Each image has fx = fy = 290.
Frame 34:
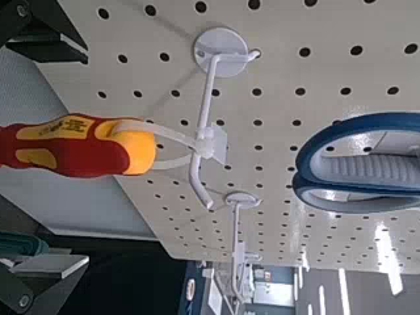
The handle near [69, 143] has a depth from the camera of 5 inches.
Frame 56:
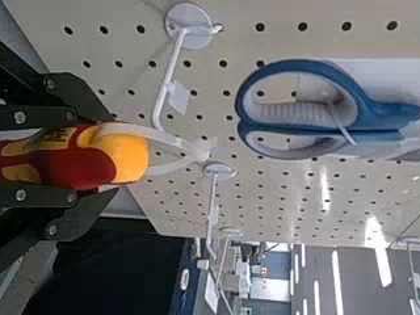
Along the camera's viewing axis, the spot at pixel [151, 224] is 19 inches out.
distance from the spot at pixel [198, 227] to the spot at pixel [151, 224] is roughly 3 inches
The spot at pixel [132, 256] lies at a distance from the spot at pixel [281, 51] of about 64 inches.
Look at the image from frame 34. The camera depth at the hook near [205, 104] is 6 inches.
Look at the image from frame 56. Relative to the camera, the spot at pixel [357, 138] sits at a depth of 6 inches.
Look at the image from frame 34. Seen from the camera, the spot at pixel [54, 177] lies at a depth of 16 inches.
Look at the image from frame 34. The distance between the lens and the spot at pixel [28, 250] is 8 inches.
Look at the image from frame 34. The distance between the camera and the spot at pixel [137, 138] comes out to 5 inches.
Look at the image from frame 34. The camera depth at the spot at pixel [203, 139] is 5 inches.
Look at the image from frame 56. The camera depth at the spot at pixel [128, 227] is 22 inches.
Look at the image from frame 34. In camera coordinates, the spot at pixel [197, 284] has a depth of 71 inches.
